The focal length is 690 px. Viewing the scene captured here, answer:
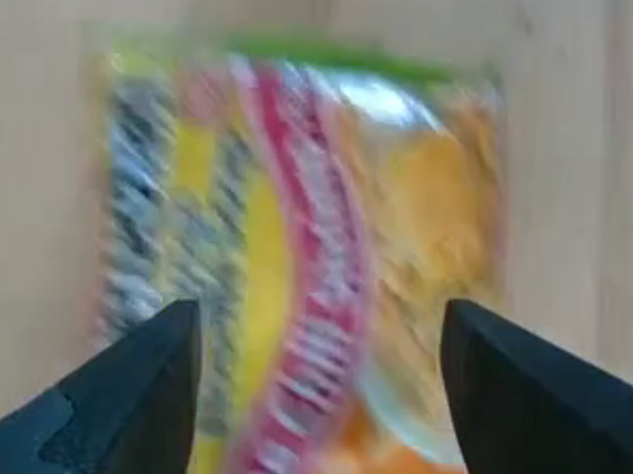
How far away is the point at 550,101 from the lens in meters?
0.232

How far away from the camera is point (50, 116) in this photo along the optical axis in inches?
7.50

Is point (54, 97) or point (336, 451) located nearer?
point (336, 451)

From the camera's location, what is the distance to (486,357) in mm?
92

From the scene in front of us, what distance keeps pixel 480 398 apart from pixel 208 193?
0.266ft

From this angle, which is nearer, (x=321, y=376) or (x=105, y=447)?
(x=105, y=447)

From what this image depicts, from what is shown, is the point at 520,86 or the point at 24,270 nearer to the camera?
the point at 24,270

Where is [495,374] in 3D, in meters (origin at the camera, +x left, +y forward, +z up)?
(-0.022, 0.089, -0.017)

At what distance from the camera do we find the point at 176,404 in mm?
85

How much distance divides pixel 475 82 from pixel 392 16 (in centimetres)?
3.4

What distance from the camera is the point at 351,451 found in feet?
0.520

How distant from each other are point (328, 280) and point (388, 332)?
0.061 ft

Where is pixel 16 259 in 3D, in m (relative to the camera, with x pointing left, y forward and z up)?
(0.081, 0.181, -0.006)

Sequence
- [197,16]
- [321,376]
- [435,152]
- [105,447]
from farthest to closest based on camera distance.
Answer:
[197,16], [435,152], [321,376], [105,447]

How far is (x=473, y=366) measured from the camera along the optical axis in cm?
9.5

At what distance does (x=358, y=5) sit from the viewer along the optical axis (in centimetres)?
22.1

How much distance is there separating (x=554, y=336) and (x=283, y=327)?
99mm

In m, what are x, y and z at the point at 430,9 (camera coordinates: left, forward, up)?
(-0.037, 0.228, 0.075)

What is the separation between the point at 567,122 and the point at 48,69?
164 millimetres

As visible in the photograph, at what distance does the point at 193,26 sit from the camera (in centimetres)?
20.7

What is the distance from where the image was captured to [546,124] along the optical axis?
0.752ft

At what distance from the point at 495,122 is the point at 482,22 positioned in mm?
36

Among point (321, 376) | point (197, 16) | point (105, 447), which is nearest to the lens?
point (105, 447)
